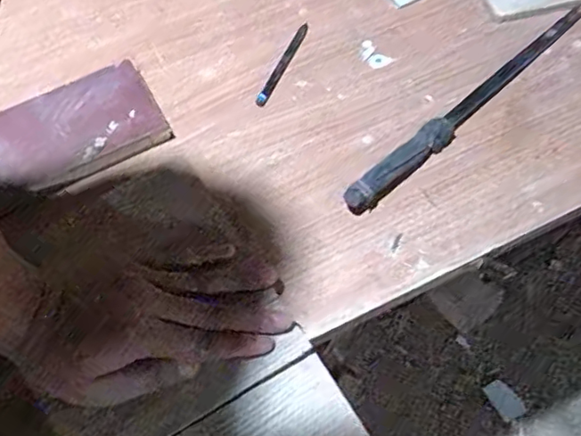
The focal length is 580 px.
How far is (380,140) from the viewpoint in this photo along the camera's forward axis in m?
0.485

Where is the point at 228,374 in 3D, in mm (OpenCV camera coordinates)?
(-39, 99, 373)

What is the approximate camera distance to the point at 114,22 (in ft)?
1.893

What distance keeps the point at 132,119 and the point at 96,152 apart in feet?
0.132

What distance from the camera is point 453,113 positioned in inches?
19.30

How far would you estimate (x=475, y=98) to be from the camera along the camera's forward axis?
498 millimetres

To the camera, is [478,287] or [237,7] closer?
[237,7]

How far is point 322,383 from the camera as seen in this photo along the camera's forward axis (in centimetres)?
37.5

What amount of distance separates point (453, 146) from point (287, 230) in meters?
0.154

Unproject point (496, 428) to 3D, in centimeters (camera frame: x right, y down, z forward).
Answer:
(37.1, 37.9, 106.0)

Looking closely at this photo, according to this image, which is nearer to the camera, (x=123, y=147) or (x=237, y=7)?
(x=123, y=147)

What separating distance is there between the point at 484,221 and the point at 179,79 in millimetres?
294

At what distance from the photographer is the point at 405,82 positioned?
506 millimetres

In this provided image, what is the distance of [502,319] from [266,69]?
2.917 feet

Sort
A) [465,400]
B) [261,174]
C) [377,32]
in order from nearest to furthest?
[261,174], [377,32], [465,400]

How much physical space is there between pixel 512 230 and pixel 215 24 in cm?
33.9

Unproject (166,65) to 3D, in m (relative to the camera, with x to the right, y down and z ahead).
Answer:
(-0.117, -0.143, 0.547)

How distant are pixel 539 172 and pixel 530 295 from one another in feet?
2.638

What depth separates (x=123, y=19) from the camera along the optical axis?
57.9 cm

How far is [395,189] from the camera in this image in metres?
0.458

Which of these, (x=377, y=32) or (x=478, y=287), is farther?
(x=478, y=287)

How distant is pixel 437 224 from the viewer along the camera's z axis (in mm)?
443

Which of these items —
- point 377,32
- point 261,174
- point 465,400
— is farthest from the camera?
point 465,400
